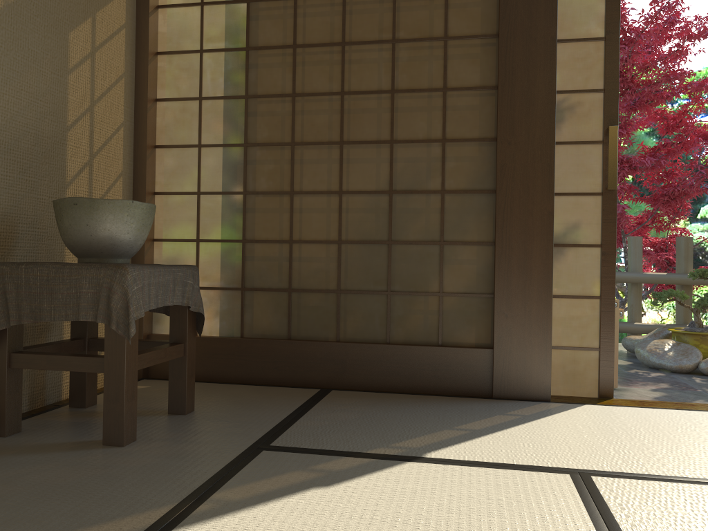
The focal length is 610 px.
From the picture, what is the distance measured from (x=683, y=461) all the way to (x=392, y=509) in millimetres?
1043

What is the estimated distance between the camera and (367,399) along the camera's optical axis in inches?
109

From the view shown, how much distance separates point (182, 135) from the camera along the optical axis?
325 cm

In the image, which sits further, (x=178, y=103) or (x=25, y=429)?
(x=178, y=103)

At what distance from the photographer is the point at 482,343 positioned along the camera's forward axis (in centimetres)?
296

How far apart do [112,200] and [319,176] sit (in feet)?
3.97

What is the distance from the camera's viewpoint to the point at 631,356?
513cm

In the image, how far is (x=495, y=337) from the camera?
2.85 m

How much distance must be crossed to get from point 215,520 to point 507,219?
1931mm

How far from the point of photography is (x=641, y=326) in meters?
5.24

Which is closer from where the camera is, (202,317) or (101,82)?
(202,317)

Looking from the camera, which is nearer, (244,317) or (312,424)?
(312,424)

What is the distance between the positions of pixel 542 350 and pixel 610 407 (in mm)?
369

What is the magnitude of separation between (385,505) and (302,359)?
62.0 inches

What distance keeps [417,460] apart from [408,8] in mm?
2189

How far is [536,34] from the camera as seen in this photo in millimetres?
2826

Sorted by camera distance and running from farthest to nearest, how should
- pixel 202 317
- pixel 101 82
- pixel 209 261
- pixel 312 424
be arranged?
pixel 209 261
pixel 101 82
pixel 202 317
pixel 312 424

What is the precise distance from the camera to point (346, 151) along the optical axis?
3088 mm

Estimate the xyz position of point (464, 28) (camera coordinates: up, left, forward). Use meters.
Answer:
(1.15, -0.54, 2.98)

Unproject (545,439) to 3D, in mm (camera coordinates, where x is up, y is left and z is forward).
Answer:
(-614, -678, 2167)

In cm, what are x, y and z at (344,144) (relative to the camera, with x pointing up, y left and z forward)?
(61, 5, 309)

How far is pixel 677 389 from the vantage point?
371 centimetres

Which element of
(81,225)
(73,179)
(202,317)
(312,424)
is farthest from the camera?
(73,179)
